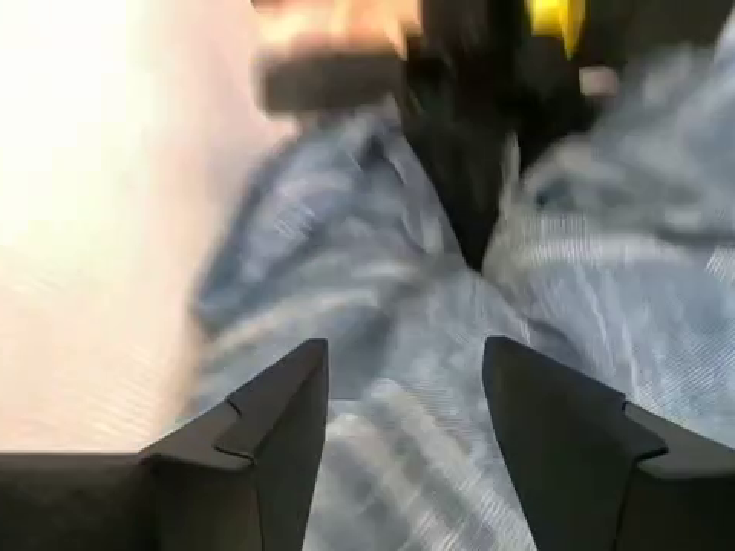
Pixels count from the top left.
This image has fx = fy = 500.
I want to know how far the spot at [391, 95] is from the spot at [607, 440]. I need it in centimeters. Tell me briefly. Somewhere around 15.6 centimetres.
What depth would a depth sensor at the camera report for the spot at [264, 479]? I need it in centimeters. Tell me briefly. Looks like 6.2 centimetres.
I'd like the distance from the camera to the spot at [604, 418]. I need it in centimeters. Tell me briefly. 6.8 centimetres.
I want to know how far the spot at [391, 95] is from the camera. I need it in centimeters. Tell me briefly. That's 18.9 centimetres.
Which is at a greater distance from the camera, the spot at [300, 100] or the spot at [545, 505]? Tell me briefly. Probably the spot at [300, 100].
How far is the spot at [111, 482] from where the picture was taken? I need it in centimeters. Tell me briefly. Estimated at 3.4 centimetres.
